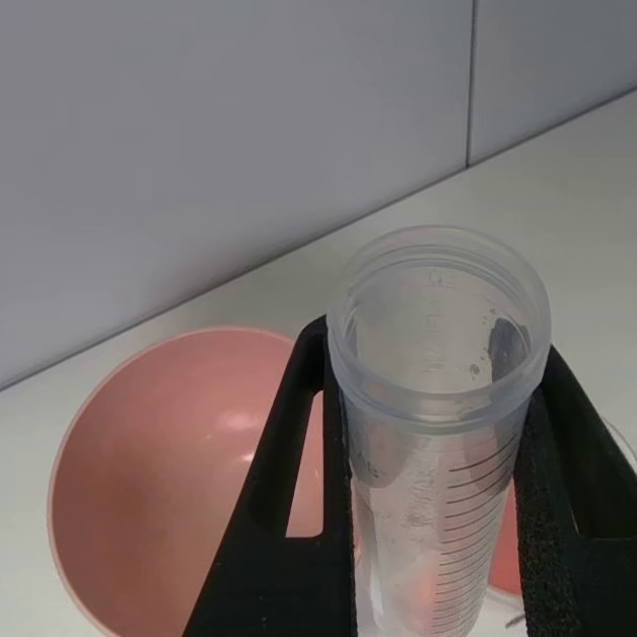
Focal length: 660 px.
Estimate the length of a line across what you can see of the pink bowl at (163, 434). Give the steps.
Actual size ≈ 13.6 cm
Edge pixels: (90, 619), (206, 330)
Size in the image = √((206 - 90)² + (619 - 330)²) = 311 px
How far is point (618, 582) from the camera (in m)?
0.07
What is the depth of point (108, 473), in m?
0.32
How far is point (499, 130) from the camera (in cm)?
41.3
